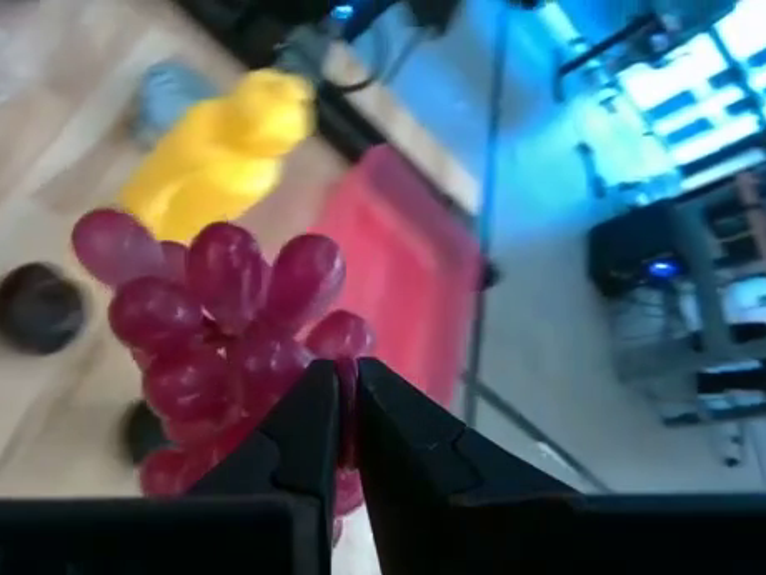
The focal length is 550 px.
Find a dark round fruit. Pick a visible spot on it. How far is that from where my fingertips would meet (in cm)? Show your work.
Where the fingertips would meet: pixel (356, 389), depth ≈ 10.9 cm
Dark round fruit: pixel (37, 305), depth ≈ 31.7 cm
Forward = object depth − fingertip depth = 31.7 − 10.9 = 20.8 cm
Right of the fingertips ≈ -16.7 cm
Down from the fingertips ≈ -1.3 cm
Straight-line distance = √(forward² + right² + down²) = √(20.8² + (-16.7)² + (-1.3)²) = 26.7 cm
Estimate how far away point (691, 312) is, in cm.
329.6
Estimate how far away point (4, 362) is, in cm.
34.0
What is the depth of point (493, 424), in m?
2.163
